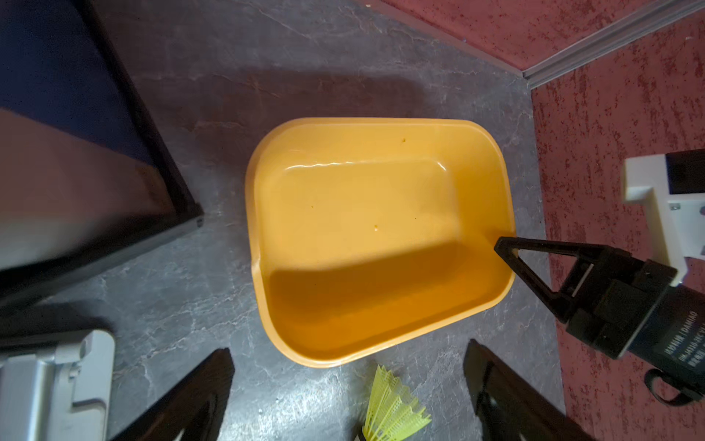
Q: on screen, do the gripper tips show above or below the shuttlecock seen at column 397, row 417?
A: The gripper tips appear above the shuttlecock seen at column 397, row 417 in the camera image.
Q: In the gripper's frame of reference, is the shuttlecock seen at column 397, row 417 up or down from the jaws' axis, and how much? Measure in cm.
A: Move the gripper 16.9 centimeters down.
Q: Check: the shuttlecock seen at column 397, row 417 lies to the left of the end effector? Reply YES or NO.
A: NO
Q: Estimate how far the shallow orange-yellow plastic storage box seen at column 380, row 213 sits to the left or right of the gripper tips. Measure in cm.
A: I'd say 3.2 centimeters right.
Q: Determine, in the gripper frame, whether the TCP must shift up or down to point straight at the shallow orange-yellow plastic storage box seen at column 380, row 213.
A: The gripper should go down.
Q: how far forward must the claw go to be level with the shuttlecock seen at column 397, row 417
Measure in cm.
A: Something like 6.5 centimeters.
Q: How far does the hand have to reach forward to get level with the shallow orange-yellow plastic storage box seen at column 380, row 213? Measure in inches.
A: That'd be 6.6 inches.
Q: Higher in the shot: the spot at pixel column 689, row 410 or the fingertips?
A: The fingertips are higher in the shot.
